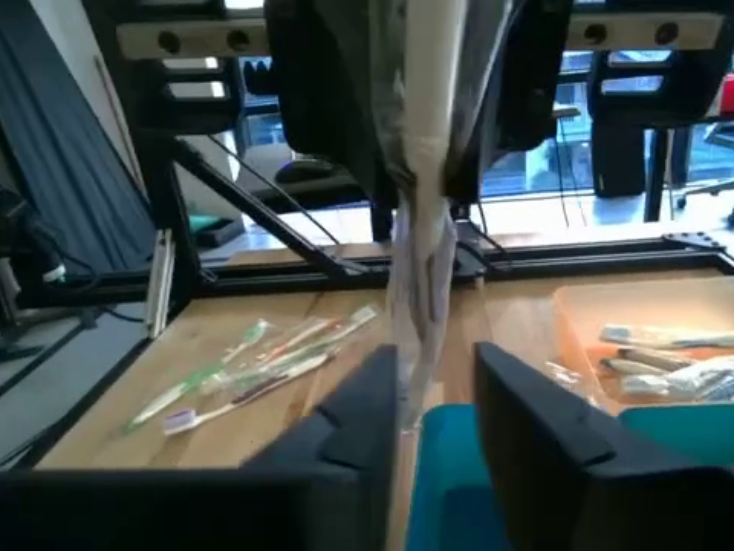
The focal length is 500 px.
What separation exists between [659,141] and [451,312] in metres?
2.139

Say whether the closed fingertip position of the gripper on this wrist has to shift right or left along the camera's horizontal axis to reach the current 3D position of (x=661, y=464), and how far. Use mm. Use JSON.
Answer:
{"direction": "right", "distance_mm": 17}

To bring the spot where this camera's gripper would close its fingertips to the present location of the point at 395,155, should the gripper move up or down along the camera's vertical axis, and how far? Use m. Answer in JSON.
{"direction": "up", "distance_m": 0.038}

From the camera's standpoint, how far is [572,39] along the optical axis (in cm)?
13.6

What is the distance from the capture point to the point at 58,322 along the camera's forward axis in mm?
2717

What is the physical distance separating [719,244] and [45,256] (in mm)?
970

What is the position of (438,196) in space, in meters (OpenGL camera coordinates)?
(0.012, 0.014, -0.085)

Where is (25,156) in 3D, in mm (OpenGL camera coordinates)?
(-1622, 563, -2420)

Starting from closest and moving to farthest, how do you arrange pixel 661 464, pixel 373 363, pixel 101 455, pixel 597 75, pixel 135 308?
pixel 661 464 < pixel 373 363 < pixel 597 75 < pixel 101 455 < pixel 135 308

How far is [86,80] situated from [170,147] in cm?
324.4

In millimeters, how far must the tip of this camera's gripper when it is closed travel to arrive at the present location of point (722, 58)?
120

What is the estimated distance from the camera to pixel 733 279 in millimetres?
470

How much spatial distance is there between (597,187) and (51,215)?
10.585 feet

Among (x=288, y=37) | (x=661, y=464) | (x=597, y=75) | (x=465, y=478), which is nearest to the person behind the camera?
(x=661, y=464)

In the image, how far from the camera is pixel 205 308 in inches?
27.51

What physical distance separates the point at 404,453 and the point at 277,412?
5.36 inches

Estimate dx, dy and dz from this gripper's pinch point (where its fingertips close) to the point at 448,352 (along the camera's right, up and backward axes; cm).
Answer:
(7.2, -6.4, -41.8)

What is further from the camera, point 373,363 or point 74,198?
point 74,198

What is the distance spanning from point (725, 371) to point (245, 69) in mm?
429

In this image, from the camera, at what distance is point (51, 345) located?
8.166 ft

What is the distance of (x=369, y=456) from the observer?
0.210 ft

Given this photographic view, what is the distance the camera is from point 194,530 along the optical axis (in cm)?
3.6

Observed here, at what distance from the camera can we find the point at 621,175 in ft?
10.325

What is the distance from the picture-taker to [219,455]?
0.429 metres

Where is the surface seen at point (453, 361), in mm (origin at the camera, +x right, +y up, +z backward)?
(91, -90, -510)

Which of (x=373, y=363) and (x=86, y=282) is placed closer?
(x=373, y=363)

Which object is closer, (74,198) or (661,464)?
(661,464)
